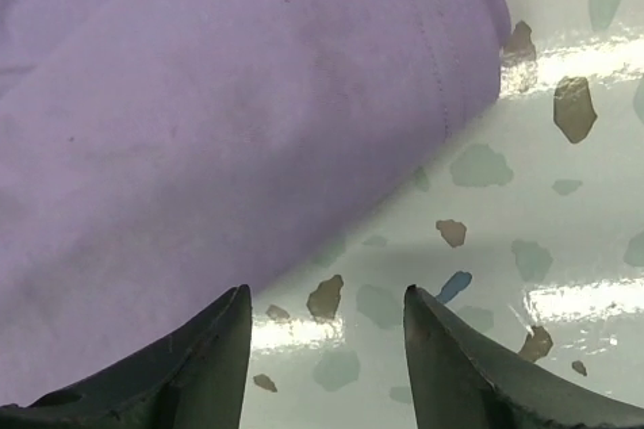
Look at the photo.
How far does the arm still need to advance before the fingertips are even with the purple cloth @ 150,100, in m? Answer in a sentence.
Projected onto the approach axis, the distance from the fingertips to the purple cloth @ 150,100 comes to 0.062 m.

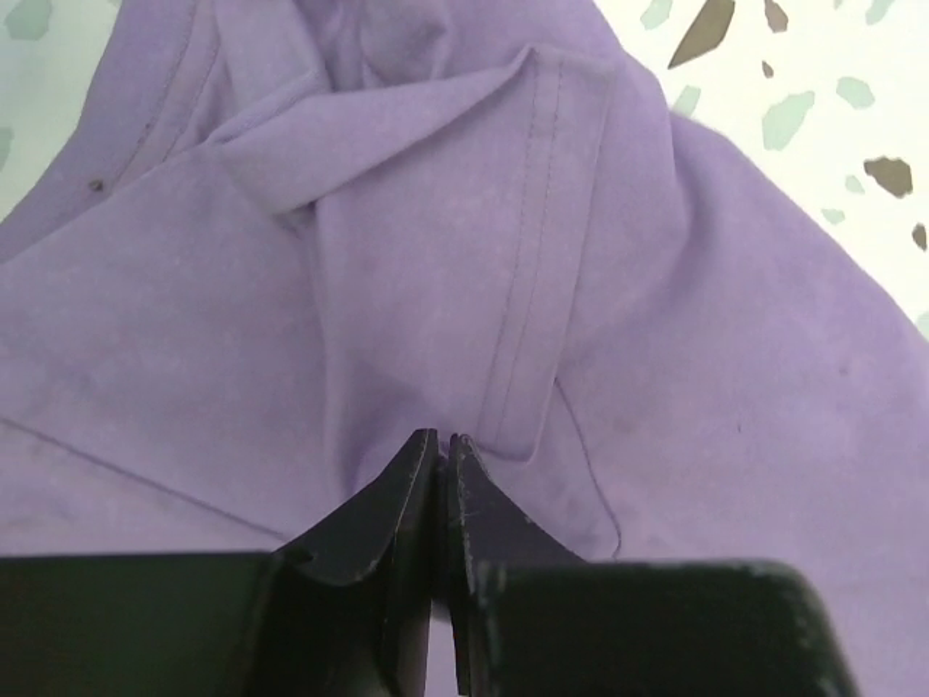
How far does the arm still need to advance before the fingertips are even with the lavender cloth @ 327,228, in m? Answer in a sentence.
Projected onto the approach axis, the distance from the fingertips to the lavender cloth @ 327,228 comes to 0.045 m.

